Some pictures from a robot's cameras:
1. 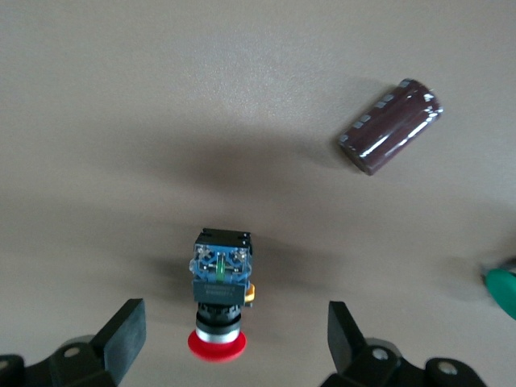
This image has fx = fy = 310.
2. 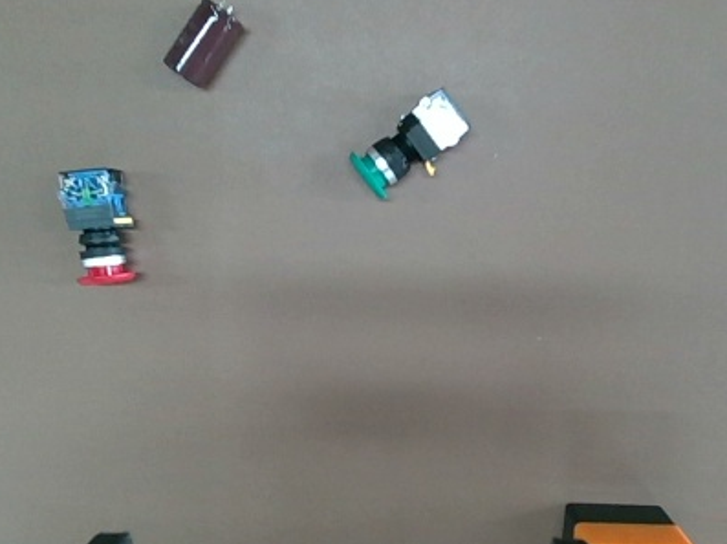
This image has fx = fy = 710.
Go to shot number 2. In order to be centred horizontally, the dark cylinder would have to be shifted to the right.
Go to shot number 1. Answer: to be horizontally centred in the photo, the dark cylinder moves left.
